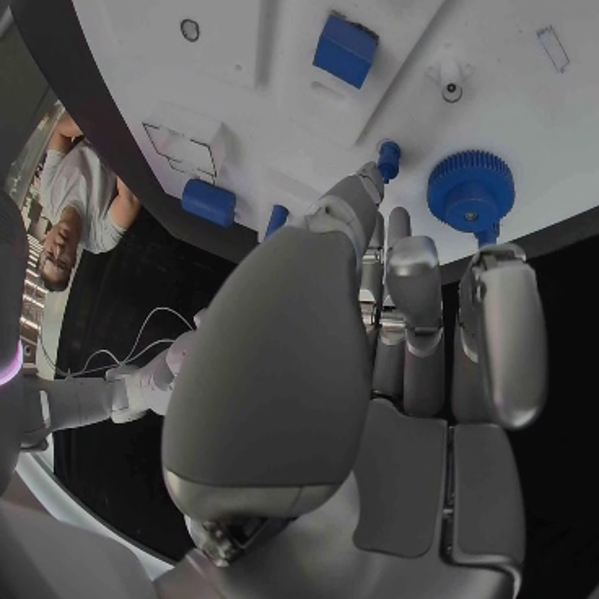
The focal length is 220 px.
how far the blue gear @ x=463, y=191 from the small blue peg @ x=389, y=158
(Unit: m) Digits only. 0.046
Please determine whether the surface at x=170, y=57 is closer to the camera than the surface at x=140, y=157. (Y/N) Y
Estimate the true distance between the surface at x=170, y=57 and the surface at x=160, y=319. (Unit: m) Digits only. 1.423
